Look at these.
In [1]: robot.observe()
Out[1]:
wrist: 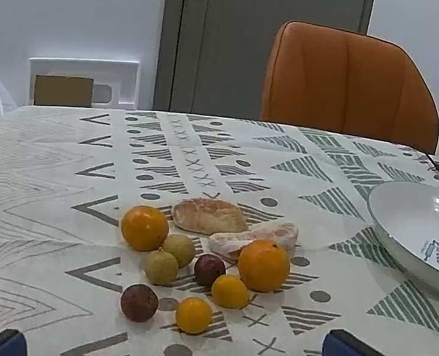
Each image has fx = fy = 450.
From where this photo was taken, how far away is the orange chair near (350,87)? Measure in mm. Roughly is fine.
1001 mm
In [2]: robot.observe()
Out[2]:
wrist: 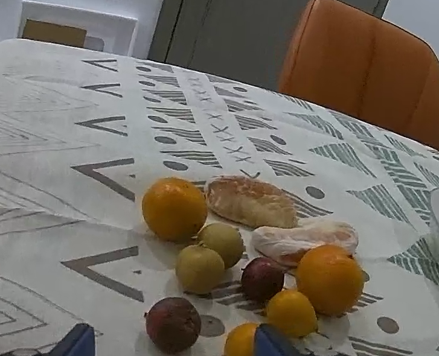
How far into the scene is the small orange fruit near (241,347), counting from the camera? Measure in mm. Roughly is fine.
190 mm
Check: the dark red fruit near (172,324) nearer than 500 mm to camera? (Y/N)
Y
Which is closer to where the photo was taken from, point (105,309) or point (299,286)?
point (105,309)
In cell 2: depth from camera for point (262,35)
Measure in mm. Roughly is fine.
1748 mm
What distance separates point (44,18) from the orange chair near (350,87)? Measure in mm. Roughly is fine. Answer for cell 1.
1257 mm
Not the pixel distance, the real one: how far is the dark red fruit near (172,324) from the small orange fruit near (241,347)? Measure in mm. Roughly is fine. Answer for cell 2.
33 mm
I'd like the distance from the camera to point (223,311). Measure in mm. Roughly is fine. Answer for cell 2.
226 mm
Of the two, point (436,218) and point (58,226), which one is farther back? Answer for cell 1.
point (436,218)
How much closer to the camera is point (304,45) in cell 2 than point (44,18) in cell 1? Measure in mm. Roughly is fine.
856 mm
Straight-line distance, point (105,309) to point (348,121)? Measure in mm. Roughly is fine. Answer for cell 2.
496 mm
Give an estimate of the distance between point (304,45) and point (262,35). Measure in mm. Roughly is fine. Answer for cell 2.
1027 mm
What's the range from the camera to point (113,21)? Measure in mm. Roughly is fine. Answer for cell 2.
1605 mm
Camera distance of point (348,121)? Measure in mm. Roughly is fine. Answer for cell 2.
613 mm
